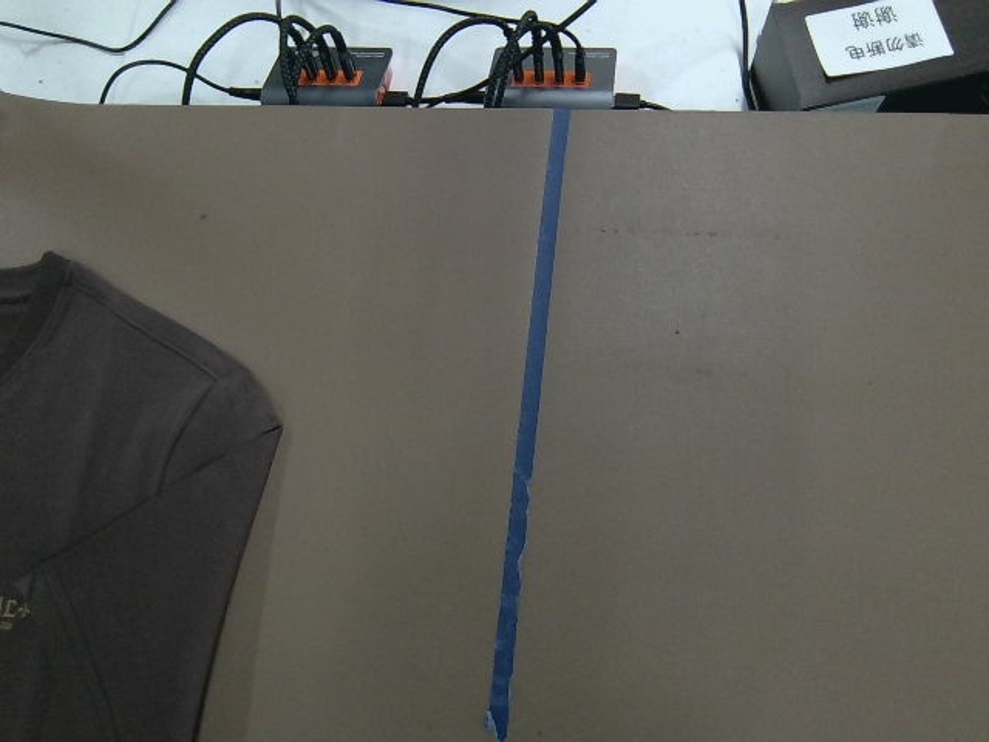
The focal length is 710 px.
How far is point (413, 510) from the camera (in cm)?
38.3
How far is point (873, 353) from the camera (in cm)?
37.3
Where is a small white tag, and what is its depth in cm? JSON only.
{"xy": [884, 34], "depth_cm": 45.3}
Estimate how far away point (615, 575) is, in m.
0.361
